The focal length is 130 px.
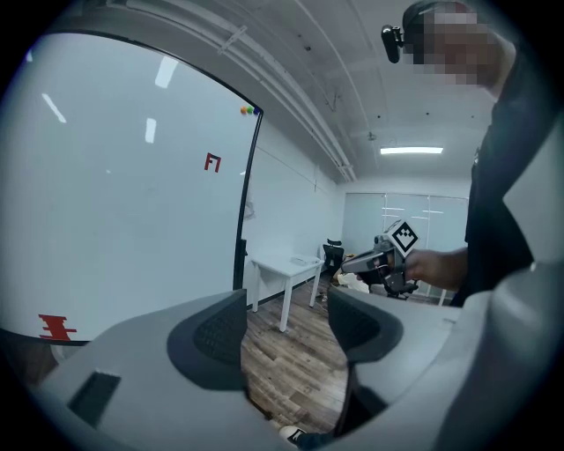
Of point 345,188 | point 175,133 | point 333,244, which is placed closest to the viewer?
point 175,133

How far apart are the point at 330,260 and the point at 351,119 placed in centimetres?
318.1

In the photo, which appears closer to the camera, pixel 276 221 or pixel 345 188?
pixel 276 221

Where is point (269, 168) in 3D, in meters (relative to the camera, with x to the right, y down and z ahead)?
(-0.201, -0.791, 1.772)

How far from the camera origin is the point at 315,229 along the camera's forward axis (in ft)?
9.448

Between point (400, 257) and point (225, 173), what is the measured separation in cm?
55.0

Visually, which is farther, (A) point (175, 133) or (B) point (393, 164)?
(B) point (393, 164)

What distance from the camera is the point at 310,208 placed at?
8.707 ft

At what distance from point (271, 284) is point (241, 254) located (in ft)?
5.571

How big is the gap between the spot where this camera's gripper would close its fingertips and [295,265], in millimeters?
1579

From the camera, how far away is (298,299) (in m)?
2.087

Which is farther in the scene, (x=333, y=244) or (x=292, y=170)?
(x=333, y=244)

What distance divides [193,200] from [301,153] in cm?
242.0

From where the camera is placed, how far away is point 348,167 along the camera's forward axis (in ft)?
9.382

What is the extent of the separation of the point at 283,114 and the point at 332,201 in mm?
2443

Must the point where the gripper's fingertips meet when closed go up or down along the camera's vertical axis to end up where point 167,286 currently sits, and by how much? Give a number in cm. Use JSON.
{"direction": "down", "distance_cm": 12.8}

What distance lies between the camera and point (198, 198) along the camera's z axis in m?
0.360

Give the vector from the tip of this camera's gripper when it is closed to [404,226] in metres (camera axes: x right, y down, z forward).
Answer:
(0.265, -0.049, 0.131)

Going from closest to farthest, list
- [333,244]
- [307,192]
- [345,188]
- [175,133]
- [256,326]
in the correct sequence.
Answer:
[175,133] < [256,326] < [307,192] < [333,244] < [345,188]

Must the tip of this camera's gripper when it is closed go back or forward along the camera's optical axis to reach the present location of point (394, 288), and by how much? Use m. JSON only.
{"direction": "forward", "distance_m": 0.134}

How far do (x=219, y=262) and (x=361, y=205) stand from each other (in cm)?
383.7

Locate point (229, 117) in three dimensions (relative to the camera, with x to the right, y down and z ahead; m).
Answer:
(-0.197, -0.393, 0.387)

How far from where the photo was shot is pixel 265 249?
72.05 inches

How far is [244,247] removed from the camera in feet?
1.652

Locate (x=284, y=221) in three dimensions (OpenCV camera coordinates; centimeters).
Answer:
(1.0, -5.6, 209.1)

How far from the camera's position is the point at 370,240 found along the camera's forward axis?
3.100 m

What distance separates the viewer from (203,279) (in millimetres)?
385
